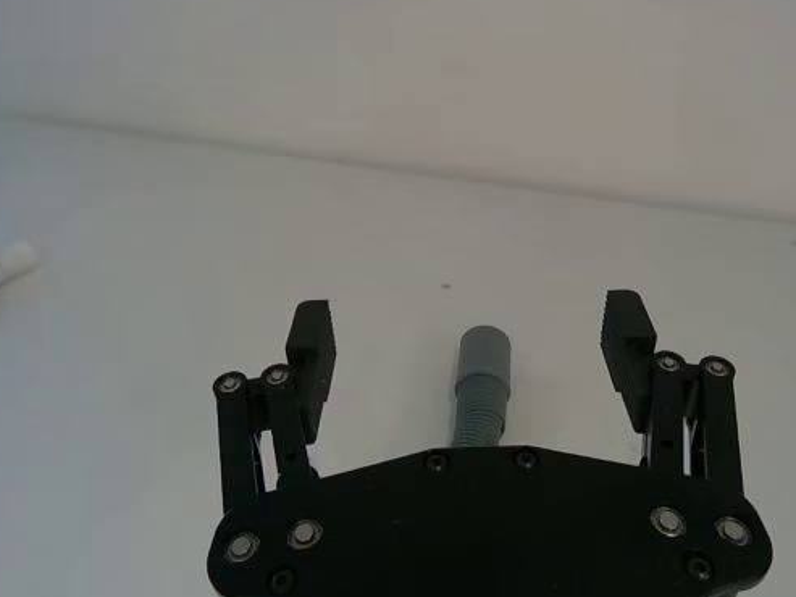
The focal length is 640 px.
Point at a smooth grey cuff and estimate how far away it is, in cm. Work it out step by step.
Location: (485, 350)
Edges: (458, 356), (508, 358)
Apparent span = sqrt((508 - 458)^2 + (358 - 356)^2) = 50 px
True span ≈ 2.6 cm
Distance from the camera = focal length * true span / apparent span = 640 * 2.6 / 50 = 33.3 cm
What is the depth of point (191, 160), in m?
0.569
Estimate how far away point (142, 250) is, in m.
0.445
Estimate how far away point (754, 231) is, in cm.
49.6
